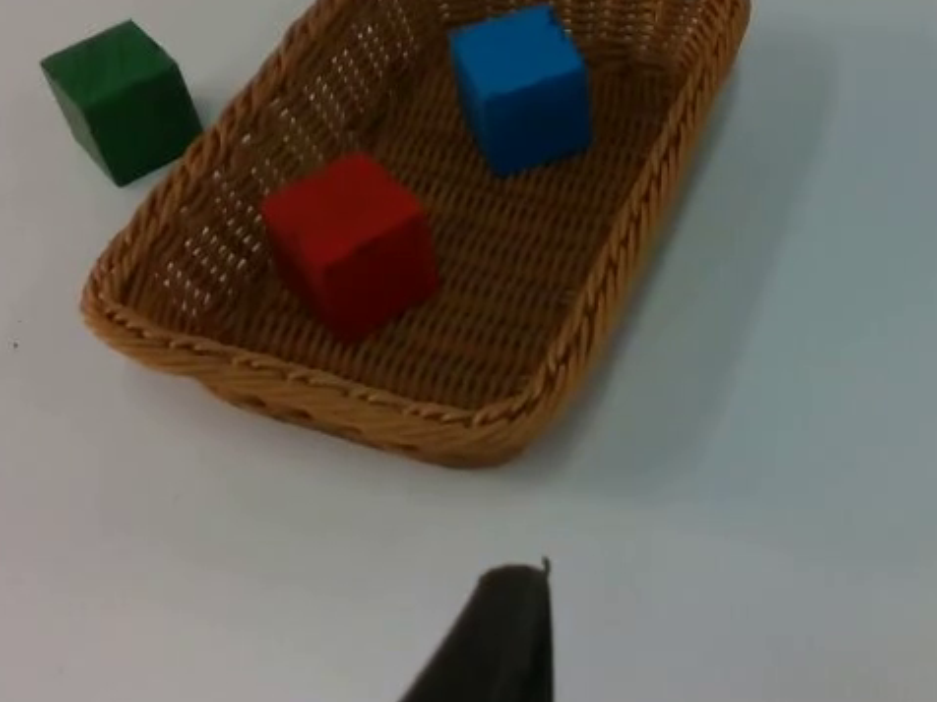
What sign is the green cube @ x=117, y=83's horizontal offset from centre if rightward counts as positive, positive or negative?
negative

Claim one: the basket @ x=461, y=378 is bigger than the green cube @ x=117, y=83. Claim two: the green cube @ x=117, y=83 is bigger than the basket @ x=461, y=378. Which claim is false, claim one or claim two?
claim two

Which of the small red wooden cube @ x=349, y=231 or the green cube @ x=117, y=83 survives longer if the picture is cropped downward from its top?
the small red wooden cube

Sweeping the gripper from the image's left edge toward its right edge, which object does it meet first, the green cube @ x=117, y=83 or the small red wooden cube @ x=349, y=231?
the green cube

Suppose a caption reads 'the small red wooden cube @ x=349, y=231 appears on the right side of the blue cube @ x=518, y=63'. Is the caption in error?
yes

